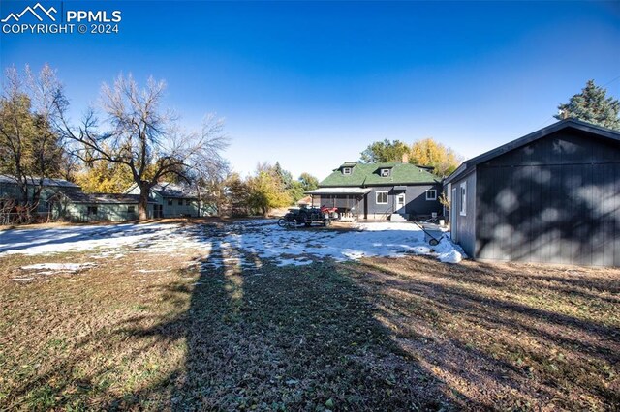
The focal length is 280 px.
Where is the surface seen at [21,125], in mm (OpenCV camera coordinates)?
(-25043, -7029, 24328)

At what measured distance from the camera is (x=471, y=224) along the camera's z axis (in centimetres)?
817

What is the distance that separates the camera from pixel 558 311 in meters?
4.29

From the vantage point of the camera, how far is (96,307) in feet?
15.4

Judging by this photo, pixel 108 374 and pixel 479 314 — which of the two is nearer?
pixel 108 374

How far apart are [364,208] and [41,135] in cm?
2970

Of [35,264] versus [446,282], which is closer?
[446,282]

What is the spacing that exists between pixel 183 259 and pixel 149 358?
6.06 meters

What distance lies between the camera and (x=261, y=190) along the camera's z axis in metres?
31.3

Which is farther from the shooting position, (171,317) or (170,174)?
(170,174)

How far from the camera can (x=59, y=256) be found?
360 inches

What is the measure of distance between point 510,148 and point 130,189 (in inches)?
1628

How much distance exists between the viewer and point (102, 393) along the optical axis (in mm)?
2561

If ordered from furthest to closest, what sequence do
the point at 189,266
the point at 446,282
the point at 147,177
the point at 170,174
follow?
the point at 147,177
the point at 170,174
the point at 189,266
the point at 446,282

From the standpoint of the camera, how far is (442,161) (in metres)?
49.2

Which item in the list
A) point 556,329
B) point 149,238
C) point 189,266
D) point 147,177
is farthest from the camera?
point 147,177

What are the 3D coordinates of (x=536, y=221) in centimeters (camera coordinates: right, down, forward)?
(586, 41, 725)

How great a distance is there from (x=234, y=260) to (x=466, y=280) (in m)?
6.18

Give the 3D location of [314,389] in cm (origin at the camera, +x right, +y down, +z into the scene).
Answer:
(4, 168, 256)

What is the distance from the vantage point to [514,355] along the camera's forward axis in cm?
310

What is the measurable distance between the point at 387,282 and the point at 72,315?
18.2 feet

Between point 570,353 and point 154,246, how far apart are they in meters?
12.7

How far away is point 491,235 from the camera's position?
761 centimetres
